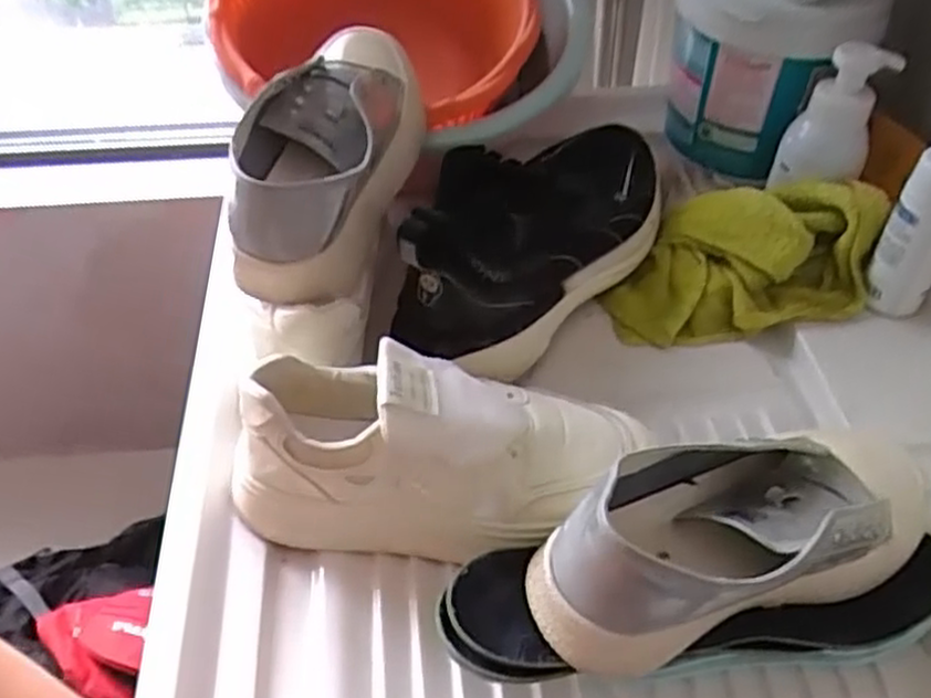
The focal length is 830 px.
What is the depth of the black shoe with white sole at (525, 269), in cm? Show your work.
Edge pixels: (402, 342), (629, 127)
Physical size across the line of sight ≈ 24.3 cm
Size in pixels = √((629 − 402)² + (342 − 127)²) = 313 px
Distance = focal length × physical size / size in pixels = 830 × 24.3 / 313 = 64.4 cm
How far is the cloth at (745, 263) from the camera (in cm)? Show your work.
Edge pixels: (599, 298), (867, 259)
Physical size across the line of sight ≈ 21.9 cm
Size in pixels = √((867 − 599)² + (298 − 259)²) = 271 px
Distance = focal length × physical size / size in pixels = 830 × 21.9 / 271 = 67.1 cm
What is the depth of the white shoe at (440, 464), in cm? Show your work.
Edge pixels: (240, 401), (651, 441)
Physical size across the line of sight ≈ 24.6 cm
Size in pixels = √((651 − 240)² + (441 − 401)²) = 413 px
Distance = focal length × physical size / size in pixels = 830 × 24.6 / 413 = 49.4 cm
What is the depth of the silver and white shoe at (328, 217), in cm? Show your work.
Edge pixels: (356, 27), (260, 358)
Physical size across the line of sight ≈ 23.7 cm
Size in pixels = √((356 − 260)² + (358 − 27)²) = 345 px
Distance = focal length × physical size / size in pixels = 830 × 23.7 / 345 = 57.0 cm
